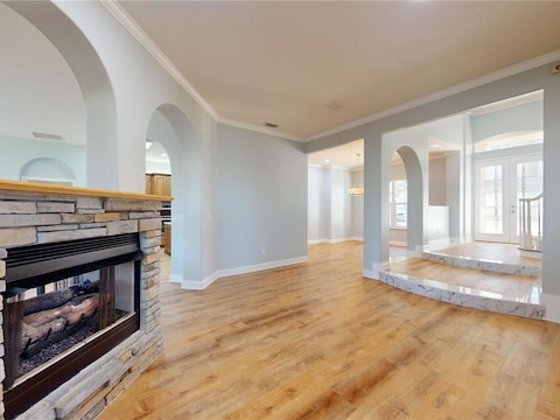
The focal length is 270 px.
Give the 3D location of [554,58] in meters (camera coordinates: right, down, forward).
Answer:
(2.91, -1.61, 3.04)

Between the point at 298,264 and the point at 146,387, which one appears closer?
the point at 146,387

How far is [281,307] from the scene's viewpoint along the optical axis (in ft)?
10.9

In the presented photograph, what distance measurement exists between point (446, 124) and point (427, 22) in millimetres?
5005

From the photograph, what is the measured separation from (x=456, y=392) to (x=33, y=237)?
8.77ft

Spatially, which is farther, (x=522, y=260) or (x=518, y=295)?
(x=522, y=260)

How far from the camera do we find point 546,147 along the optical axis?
10.2 feet

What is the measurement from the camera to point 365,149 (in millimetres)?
5063

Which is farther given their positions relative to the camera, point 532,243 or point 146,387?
point 532,243

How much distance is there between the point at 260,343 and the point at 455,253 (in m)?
5.00

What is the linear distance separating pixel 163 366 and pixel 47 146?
715 centimetres

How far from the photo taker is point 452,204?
24.1 ft

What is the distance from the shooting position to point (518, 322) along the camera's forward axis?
9.86 ft

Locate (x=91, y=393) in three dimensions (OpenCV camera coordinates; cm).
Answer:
(-109, 106, 148)

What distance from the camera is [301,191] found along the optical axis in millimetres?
6201

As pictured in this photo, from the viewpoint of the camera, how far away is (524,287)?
12.3 feet

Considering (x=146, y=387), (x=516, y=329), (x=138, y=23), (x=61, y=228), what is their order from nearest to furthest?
(x=61, y=228)
(x=146, y=387)
(x=138, y=23)
(x=516, y=329)

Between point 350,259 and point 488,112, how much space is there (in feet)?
17.0

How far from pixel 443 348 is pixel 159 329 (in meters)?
2.47

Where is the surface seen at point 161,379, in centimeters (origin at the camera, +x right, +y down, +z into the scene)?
(-86, 123, 188)

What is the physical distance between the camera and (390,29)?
2.54 m

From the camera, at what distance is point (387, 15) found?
2352 mm

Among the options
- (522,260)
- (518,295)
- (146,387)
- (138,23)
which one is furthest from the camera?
(522,260)
